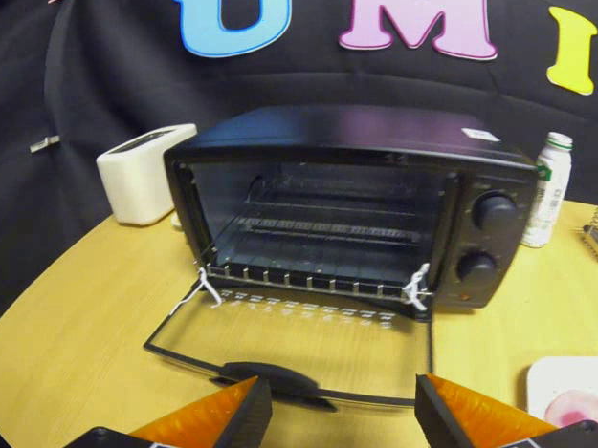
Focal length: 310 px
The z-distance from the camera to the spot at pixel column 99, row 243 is 50.5 cm.
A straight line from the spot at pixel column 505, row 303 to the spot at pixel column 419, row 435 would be 20.5 cm long.
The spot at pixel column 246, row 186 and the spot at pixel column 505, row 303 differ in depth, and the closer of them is the spot at pixel column 505, row 303.
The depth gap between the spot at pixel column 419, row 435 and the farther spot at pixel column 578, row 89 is 30.7 cm.
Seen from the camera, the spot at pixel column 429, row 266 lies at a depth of 26.9 cm.
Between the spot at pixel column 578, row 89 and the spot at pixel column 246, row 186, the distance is 85.1 cm.
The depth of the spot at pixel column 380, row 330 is 28.6 cm.
